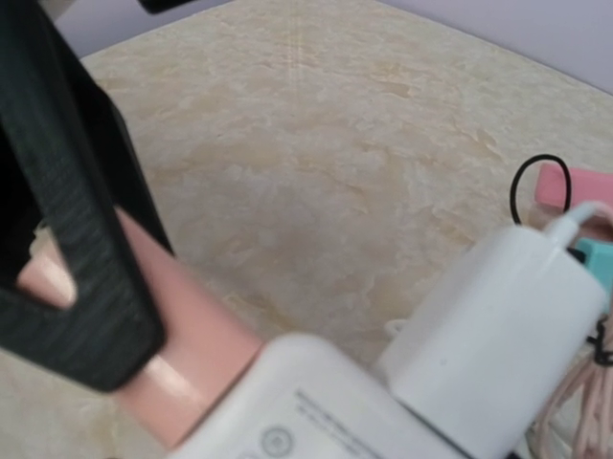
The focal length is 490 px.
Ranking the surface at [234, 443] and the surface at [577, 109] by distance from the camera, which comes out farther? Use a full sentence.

Checking the surface at [234, 443] against the surface at [577, 109], the farther from the camera turns out to be the surface at [577, 109].

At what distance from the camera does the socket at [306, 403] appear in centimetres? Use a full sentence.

The distance between the camera and the socket at [306, 403] comes out to 7.6 cm.

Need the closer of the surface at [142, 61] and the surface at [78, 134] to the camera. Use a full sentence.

In the comparison between the surface at [142, 61] and the surface at [78, 134], the closer to the camera is the surface at [78, 134].

